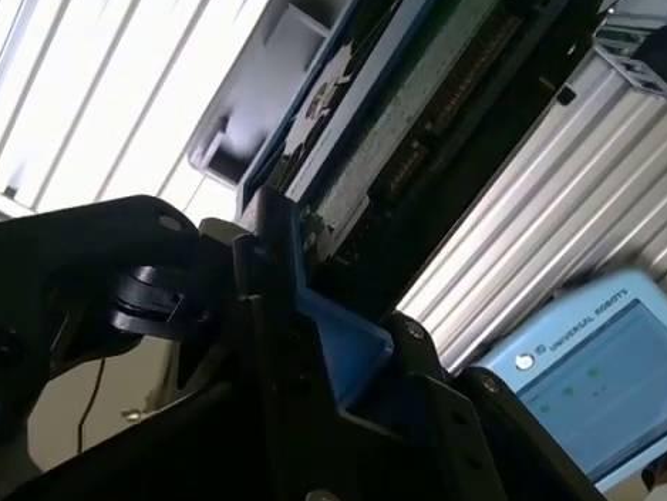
Measured from the camera, the spot at [656, 339] is 52.5 centimetres away.
Measured from the camera, the spot at [623, 60] is 40.5 centimetres away.
Measured from the camera, the spot at [579, 93] is 44.7 centimetres away.
Measured from the camera, the spot at [647, 255] is 51.9 centimetres away.
Measured from the camera, the spot at [145, 167] is 43.1 centimetres away.
Measured from the camera, the spot at [518, 188] is 47.6 centimetres away.
As the crow flies, the spot at [145, 167] to the spot at [623, 60] is 35.3 centimetres.
Relative to the camera, the spot at [610, 301] sits at a depth of 49.7 centimetres.
